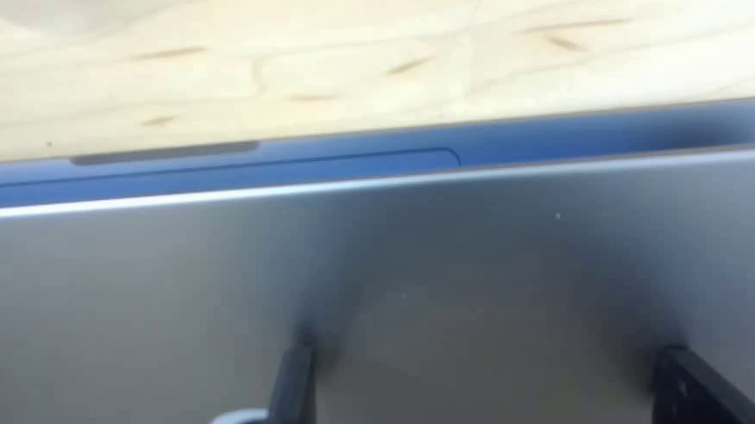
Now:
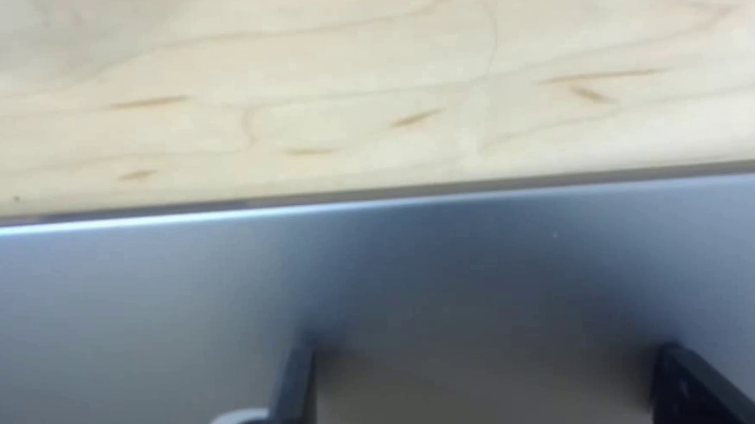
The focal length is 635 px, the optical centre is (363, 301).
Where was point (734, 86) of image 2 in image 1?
[693, 33]
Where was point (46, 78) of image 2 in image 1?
[78, 32]
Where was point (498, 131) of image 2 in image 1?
[482, 77]
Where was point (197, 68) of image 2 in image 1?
[213, 22]
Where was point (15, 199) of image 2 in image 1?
[48, 144]
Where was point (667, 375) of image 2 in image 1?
on the gripper
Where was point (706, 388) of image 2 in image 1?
on the gripper
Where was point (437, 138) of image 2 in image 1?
[428, 84]
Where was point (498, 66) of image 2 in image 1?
[481, 17]
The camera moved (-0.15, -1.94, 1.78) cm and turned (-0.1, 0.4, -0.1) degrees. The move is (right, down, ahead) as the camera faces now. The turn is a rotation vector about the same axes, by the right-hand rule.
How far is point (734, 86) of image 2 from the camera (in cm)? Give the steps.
In image 1: (693, 33)
Lens distortion: small
With the camera's turn undone = (693, 33) rotated by (0.1, -0.4, 0.1) degrees = (688, 33)
Parallax in y = 33 - 86 = -53 px
Pixels from centre = 33 - 301 = -268 px
Depth = (focal length * move down - pixels from centre * move ahead) / parallax = (635 * (-1.94) - (-268) * 1.78) / (-53) = (-1231.9 - (-477.04)) / (-53) = -754.86 / (-53) = 14.2 cm
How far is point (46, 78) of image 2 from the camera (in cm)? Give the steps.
In image 1: (78, 32)
Lens distortion: small
With the camera's turn undone = (78, 32) rotated by (0.1, -0.4, 0.1) degrees = (73, 29)
Parallax in y = 29 - 78 = -49 px
Pixels from centre = 29 - 301 = -272 px
Depth = (focal length * move down - pixels from centre * move ahead) / parallax = (635 * (-1.94) - (-272) * 1.78) / (-49) = (-1231.9 - (-484.16)) / (-49) = -747.74 / (-49) = 15.3 cm
